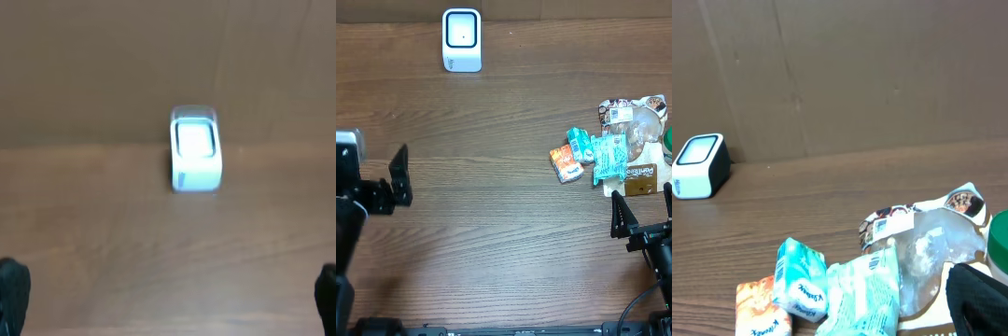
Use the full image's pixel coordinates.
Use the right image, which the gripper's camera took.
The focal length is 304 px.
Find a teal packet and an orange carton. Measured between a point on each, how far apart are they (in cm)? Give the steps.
Teal packet: at (801, 279), depth ~ 29.1 cm
Orange carton: at (761, 308), depth ~ 28.5 cm
Gap across the image ~ 4.6 cm
Depth gap = 29.1 - 28.5 = 0.6 cm
Total distance = sqrt(gap across the image**2 + depth gap**2) = sqrt(4.6**2 + 0.6**2) = 4.6 cm
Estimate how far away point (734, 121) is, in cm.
67.0
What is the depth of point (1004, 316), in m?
0.069
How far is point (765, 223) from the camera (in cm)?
46.1
